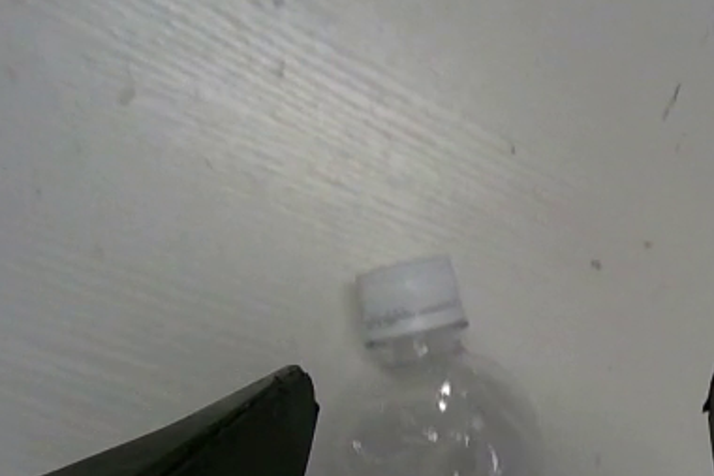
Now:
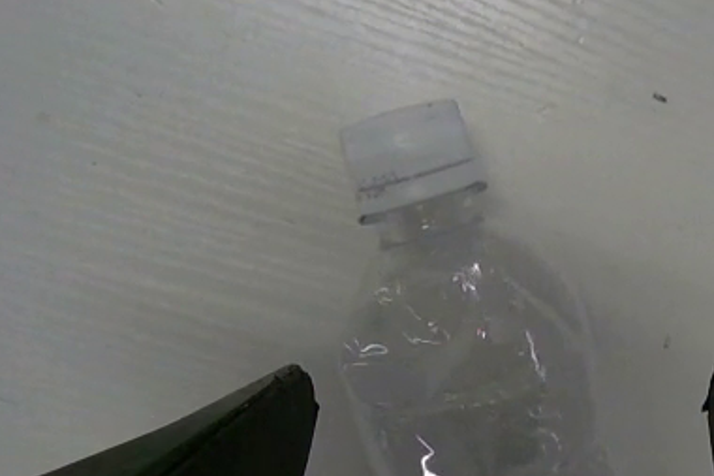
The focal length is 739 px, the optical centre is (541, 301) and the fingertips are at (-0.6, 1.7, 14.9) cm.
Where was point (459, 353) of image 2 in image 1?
[442, 454]
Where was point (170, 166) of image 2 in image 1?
[200, 298]
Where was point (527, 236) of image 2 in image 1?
[499, 363]
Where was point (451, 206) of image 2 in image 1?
[440, 338]
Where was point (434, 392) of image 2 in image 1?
out of view
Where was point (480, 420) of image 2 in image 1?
out of view
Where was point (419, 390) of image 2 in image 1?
out of view
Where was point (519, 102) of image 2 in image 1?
[490, 262]
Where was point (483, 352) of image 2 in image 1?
[462, 453]
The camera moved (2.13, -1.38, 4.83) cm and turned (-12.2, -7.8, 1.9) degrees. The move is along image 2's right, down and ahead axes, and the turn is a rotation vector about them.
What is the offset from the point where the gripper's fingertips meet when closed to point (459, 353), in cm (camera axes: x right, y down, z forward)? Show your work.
Same point in image 1: (442, 454)
Lens distortion: small
Without the rotation = (442, 454) rotated by (12.2, 7.8, -1.9) degrees = (547, 295)
Parallax in x = 547 - 459 = 88 px
Pixels from centre = 547 - 541 = 6 px
Depth = (focal length * move right - pixels from centre * move ahead) / parallax = (739 * 2.13 - 6 * 4.83) / 88 = (1574.07 - 28.98) / 88 = 1545.09 / 88 = 17.6 cm
Right of the camera = (x - centre x) * depth / focal length = (459 - 541) * 17.6 / 739 = -2.0 cm
Down from the camera = (y - centre y) * depth / focal length = (353 - 301) * 17.6 / 739 = 1.2 cm
From the fingertips = (right, down, depth) - fingertips = (-2.0, 1.2, 17.6) - (-0.6, 1.7, 14.9) = (-1.4, -0.5, 2.7) cm
Is that point where the fingertips would close? no
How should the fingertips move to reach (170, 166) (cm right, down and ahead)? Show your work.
Same point in image 1: (200, 298)
Lens distortion: small
Without the rotation = (200, 298) rotated by (12.2, 7.8, -1.9) degrees = (307, 152)
Parallax in x = 307 - 170 = 137 px
Pixels from centre = 307 - 541 = -234 px
Depth = (focal length * move right - pixels from centre * move ahead) / parallax = (739 * 2.13 - (-234) * 4.83) / 137 = (1574.07 - (-1130.22)) / 137 = 2704.29 / 137 = 19.7 cm
Right of the camera = (x - centre x) * depth / focal length = (170 - 541) * 19.7 / 739 = -9.9 cm
Down from the camera = (y - centre y) * depth / focal length = (166 - 301) * 19.7 / 739 = -3.6 cm
From the fingertips = (right, down, depth) - fingertips = (-9.9, -3.6, 19.7) - (-0.6, 1.7, 14.9) = (-9.3, -5.3, 4.8) cm
Is that point where the fingertips would close? no
